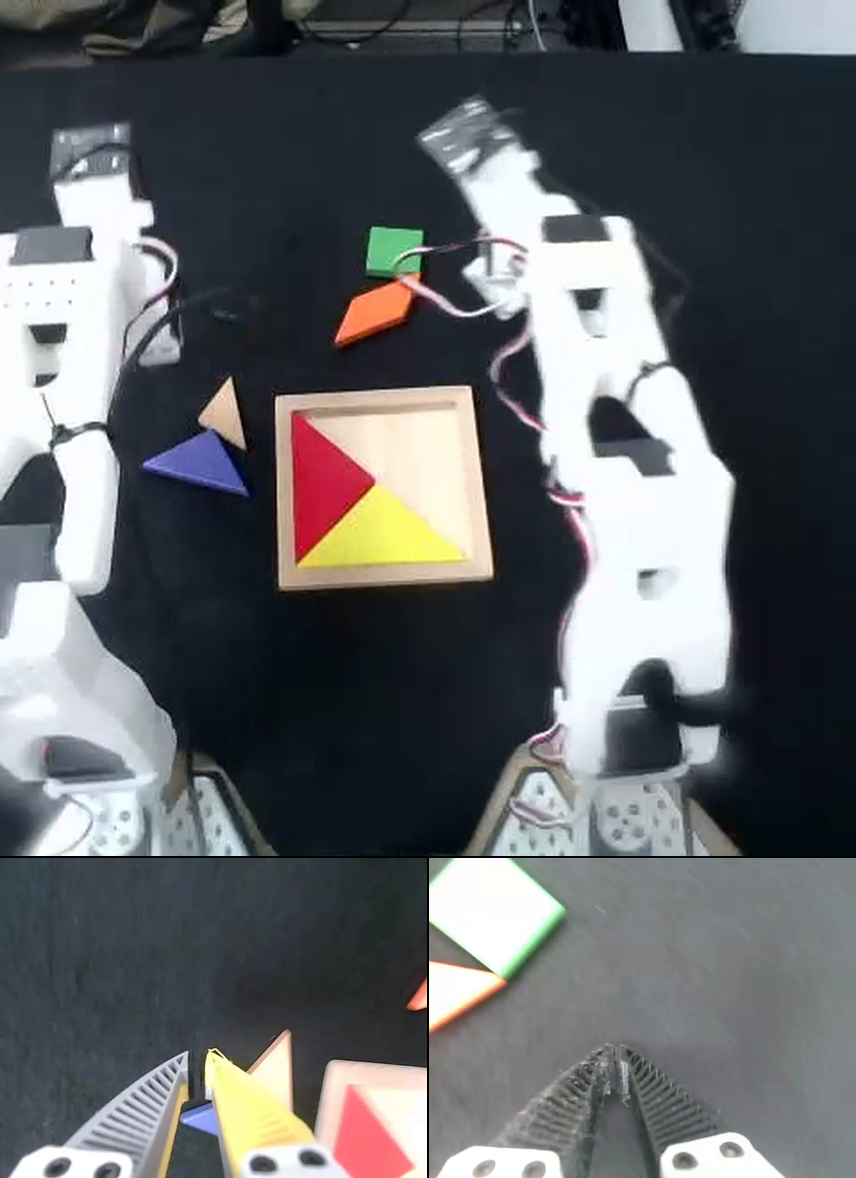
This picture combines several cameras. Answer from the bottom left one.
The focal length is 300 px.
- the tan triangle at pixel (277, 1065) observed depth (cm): 15.9
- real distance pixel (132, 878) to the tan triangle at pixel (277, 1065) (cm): 11.7
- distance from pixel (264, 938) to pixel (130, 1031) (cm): 8.4
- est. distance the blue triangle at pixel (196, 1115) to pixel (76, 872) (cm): 13.6
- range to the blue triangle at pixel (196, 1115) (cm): 16.6
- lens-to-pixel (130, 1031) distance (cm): 16.0
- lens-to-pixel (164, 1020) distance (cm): 16.0
